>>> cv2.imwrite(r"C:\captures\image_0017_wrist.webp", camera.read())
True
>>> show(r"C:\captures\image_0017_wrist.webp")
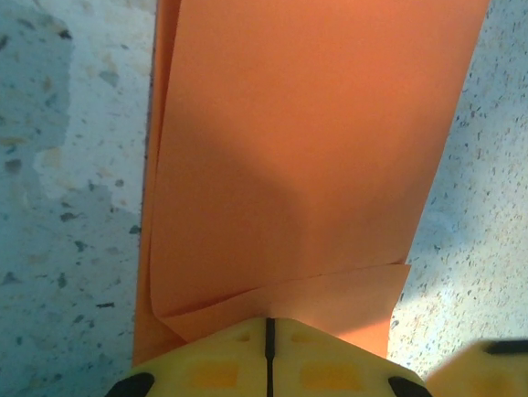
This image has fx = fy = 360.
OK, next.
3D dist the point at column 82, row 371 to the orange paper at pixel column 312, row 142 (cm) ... 6.8
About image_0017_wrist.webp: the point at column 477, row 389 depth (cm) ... 8.4
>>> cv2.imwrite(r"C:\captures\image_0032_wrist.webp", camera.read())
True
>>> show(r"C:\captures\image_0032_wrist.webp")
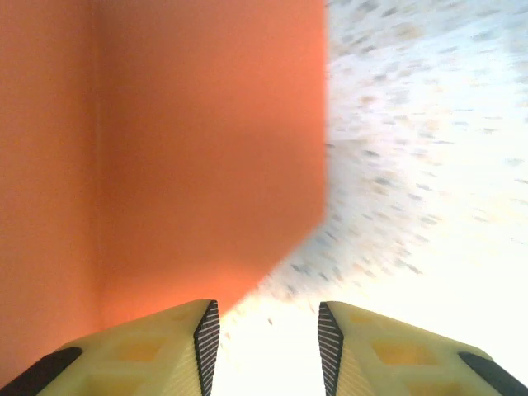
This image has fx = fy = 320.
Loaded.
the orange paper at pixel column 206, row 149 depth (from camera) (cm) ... 12.8
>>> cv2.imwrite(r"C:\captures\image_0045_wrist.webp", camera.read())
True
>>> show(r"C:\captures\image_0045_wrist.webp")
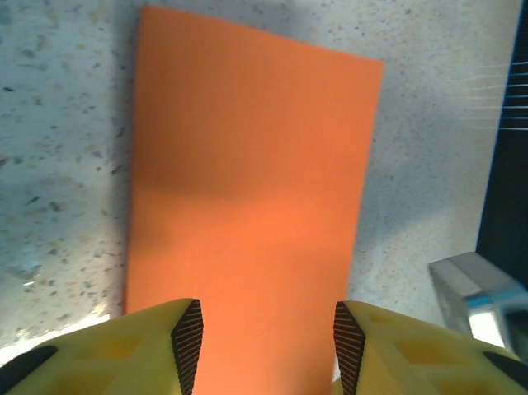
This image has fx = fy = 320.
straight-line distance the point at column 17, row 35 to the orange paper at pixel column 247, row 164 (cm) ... 8.1
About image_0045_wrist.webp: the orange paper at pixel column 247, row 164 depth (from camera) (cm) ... 13.1
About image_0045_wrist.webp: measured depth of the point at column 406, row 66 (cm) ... 25.5
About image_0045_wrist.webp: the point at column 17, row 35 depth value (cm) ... 8.8
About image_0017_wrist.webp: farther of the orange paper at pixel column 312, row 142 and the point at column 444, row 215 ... point at column 444, row 215
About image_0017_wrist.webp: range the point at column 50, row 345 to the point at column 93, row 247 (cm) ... 1.9
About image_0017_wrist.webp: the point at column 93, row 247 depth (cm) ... 6.2
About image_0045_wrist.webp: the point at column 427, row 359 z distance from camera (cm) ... 6.9
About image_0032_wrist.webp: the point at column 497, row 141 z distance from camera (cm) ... 10.8
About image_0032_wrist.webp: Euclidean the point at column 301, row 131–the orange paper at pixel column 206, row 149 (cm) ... 3.8
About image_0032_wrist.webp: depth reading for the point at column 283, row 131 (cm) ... 12.2
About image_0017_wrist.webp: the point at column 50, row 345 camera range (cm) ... 6.1
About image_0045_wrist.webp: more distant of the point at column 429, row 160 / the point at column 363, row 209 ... point at column 429, row 160
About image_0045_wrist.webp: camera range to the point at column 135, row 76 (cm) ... 11.1
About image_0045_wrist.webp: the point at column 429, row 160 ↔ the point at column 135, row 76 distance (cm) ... 30.7
